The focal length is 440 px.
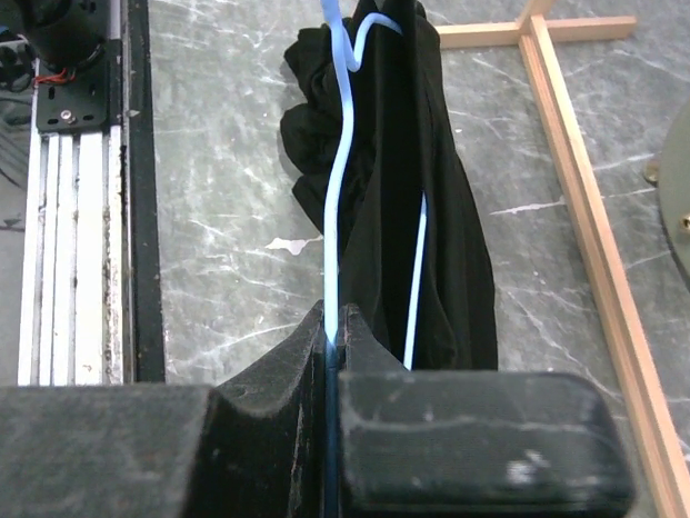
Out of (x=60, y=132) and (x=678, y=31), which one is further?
(x=678, y=31)

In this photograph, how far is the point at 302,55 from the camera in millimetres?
457

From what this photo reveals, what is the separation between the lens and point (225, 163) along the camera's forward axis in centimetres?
45.4

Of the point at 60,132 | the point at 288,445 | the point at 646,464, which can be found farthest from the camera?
the point at 60,132

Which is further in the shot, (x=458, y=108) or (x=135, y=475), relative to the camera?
(x=458, y=108)

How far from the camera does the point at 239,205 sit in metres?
0.441

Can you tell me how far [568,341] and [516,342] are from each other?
2.02 inches

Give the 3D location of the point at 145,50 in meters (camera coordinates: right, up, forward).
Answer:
(-0.227, 0.237, 0.497)

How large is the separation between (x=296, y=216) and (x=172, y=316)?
0.150 metres

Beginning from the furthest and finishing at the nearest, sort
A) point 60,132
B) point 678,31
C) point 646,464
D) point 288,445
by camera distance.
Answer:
point 678,31
point 60,132
point 646,464
point 288,445

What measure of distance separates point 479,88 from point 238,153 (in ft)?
0.919

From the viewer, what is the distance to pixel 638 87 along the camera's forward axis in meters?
0.502

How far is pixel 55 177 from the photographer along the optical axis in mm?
445

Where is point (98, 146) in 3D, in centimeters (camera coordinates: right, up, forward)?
(-25.7, 11.7, 45.7)

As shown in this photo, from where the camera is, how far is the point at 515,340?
40.8 cm

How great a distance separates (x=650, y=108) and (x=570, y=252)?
0.218 meters

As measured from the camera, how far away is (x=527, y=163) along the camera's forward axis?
18.32 inches

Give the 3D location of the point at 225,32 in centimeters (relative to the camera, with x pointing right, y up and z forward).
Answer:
(-13.9, 26.2, 50.4)

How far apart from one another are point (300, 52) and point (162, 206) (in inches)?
8.43

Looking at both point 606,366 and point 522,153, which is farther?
point 522,153

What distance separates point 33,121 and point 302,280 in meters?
0.328

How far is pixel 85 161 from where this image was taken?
452 millimetres

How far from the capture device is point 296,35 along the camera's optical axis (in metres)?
0.506
